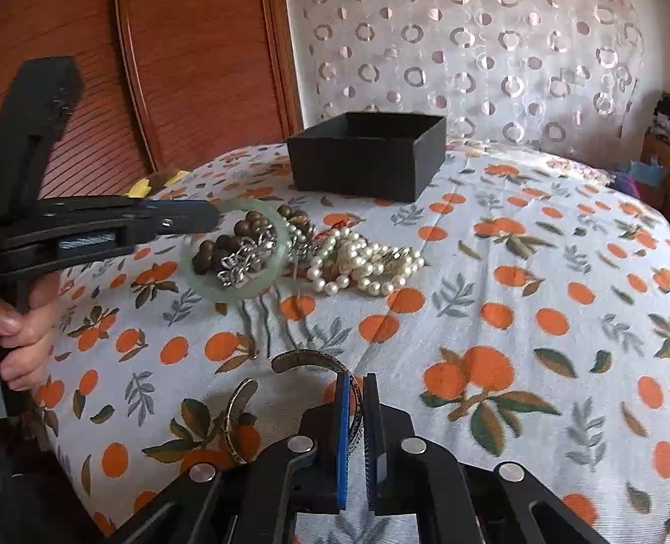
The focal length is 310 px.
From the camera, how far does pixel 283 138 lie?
139.9cm

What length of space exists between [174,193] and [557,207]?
0.469 metres

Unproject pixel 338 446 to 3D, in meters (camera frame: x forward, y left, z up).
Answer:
(0.077, 0.000, -0.048)

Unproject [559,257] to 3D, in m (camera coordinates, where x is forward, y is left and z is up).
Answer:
(0.186, -0.163, 0.016)

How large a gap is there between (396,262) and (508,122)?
2088mm

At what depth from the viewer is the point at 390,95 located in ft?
6.351

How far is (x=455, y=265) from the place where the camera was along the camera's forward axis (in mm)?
192

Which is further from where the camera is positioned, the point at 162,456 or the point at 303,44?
the point at 303,44

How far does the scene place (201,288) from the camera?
20.9 cm

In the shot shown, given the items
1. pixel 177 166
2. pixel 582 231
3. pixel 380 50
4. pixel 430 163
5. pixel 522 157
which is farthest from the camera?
pixel 380 50

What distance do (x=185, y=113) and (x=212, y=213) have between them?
967 millimetres

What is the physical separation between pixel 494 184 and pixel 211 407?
1.022 feet

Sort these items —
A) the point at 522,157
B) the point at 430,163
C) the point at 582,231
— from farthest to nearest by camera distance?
the point at 522,157, the point at 430,163, the point at 582,231

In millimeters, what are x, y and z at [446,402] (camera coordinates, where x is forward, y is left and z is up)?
(122, -49, -56)

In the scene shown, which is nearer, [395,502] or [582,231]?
[395,502]

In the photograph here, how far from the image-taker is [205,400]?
0.140 meters

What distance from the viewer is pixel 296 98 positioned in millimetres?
2180

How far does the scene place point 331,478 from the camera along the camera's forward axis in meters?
0.066

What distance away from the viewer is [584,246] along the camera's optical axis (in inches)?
7.60

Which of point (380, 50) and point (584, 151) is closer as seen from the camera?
point (584, 151)

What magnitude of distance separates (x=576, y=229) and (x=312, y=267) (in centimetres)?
22.5

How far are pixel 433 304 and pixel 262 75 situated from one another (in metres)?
1.377

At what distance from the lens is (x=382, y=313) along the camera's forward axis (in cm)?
16.9
